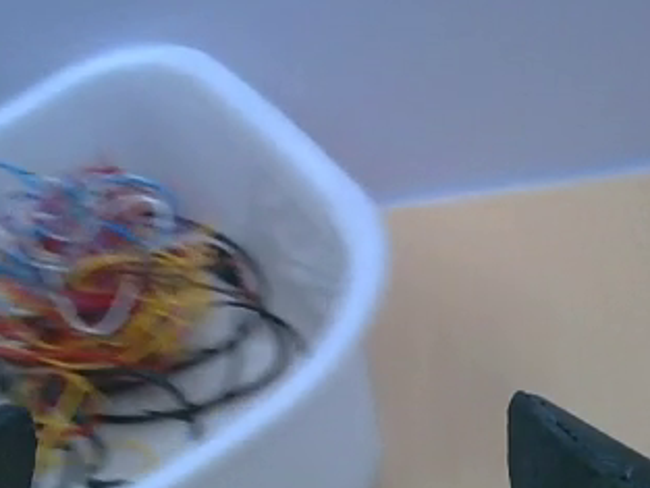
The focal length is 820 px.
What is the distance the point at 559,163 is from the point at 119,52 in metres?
0.30

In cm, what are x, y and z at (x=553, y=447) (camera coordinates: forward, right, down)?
(12.3, 3.4, 3.1)

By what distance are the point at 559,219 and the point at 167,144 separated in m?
0.26

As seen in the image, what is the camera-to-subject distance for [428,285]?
51.9 cm

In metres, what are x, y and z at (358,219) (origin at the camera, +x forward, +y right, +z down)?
(0.317, 0.012, -0.009)

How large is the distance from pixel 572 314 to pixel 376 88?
19.0cm

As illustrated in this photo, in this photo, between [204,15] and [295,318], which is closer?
[295,318]

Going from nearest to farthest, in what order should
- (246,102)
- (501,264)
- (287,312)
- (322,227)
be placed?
(322,227) → (246,102) → (287,312) → (501,264)

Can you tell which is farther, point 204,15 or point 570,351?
point 204,15

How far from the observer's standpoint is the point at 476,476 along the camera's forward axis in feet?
1.34

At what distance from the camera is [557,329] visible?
0.47 meters

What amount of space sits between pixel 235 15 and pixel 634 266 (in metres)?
0.29

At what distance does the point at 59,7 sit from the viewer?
526 millimetres

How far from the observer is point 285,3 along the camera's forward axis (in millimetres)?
510

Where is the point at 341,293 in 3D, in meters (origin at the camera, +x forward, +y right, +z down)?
(0.301, 0.006, 0.019)

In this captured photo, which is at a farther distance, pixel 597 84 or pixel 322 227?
pixel 597 84

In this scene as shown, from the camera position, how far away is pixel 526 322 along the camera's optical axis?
478 millimetres

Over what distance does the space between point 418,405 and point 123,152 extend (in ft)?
0.84

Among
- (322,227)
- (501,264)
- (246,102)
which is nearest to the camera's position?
(322,227)

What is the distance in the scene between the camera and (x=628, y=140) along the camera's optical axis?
550 millimetres

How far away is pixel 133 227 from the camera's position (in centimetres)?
45.4

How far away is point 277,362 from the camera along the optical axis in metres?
0.47

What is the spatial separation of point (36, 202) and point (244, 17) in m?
0.17
